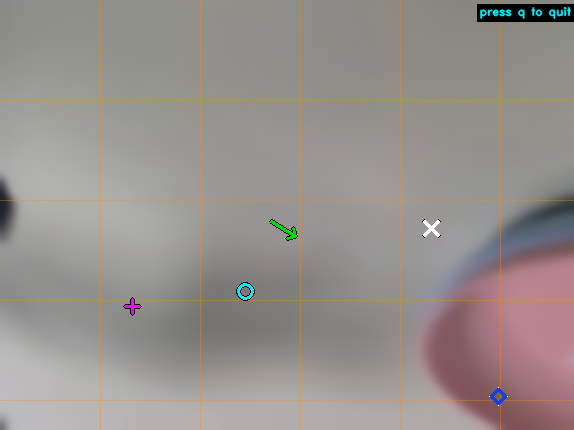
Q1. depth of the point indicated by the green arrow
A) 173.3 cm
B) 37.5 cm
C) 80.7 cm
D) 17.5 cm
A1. B

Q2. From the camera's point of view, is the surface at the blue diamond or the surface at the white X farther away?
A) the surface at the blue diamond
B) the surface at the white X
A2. A

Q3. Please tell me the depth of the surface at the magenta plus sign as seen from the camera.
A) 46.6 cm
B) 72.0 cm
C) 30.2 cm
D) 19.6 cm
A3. A

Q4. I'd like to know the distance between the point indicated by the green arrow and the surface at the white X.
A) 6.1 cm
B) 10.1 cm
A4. A

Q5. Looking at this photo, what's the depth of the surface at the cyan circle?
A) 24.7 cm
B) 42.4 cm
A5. B

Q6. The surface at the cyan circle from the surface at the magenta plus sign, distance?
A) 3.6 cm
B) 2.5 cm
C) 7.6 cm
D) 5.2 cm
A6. C

